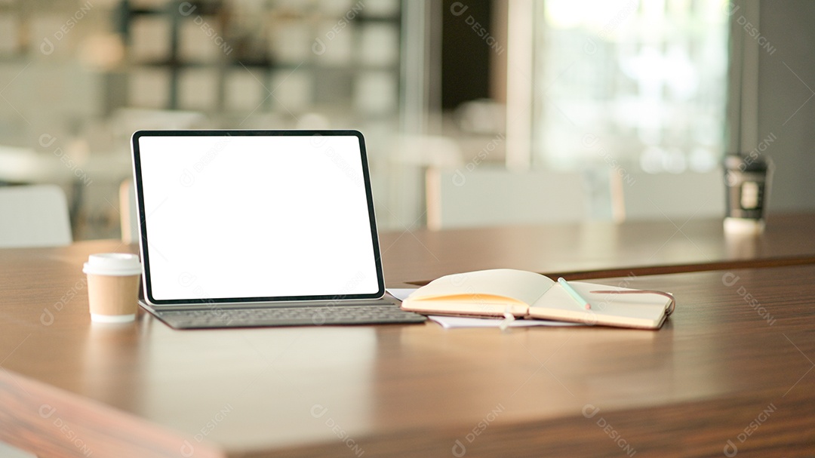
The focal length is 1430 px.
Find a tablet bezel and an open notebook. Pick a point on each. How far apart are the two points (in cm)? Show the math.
Tablet bezel: pixel (273, 298), depth ≈ 153.5 cm
Open notebook: pixel (539, 298), depth ≈ 151.3 cm
Difference across the image ≈ 28.4 cm
Depth difference = 153.5 - 151.3 = 2.2 cm
Total distance = sqrt(difference across the image^2 + depth difference^2) = sqrt(28.4^2 + 2.2^2) = 28.5 cm
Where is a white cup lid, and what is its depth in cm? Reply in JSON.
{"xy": [112, 264], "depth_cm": 141.9}
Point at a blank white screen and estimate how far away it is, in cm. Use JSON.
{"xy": [256, 216], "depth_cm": 156.8}
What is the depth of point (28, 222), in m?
2.233
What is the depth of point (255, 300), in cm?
153.0
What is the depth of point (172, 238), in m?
1.519
